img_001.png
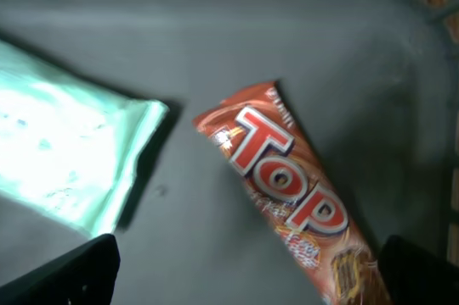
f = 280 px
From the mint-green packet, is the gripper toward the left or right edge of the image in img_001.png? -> Right
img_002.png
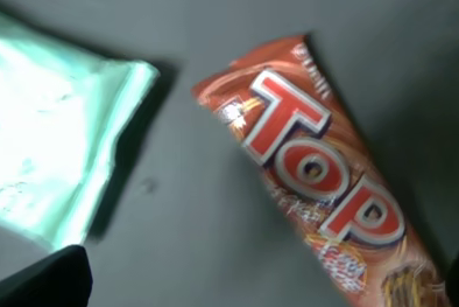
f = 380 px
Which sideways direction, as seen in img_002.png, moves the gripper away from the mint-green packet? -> Right
